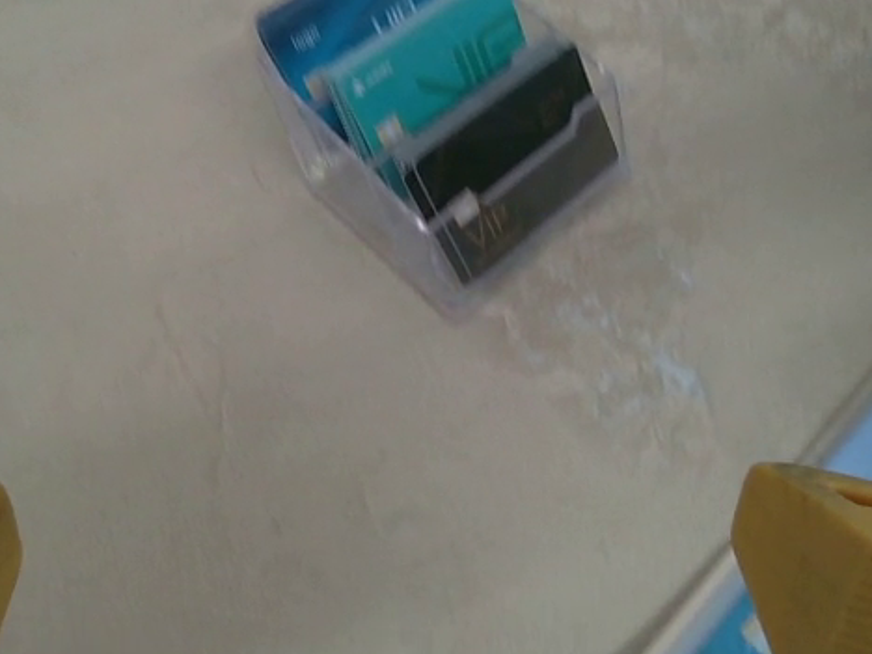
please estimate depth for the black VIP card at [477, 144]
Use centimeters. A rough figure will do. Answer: Roughly 27 centimeters
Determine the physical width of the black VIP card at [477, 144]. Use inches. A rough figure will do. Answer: Roughly 1 inch
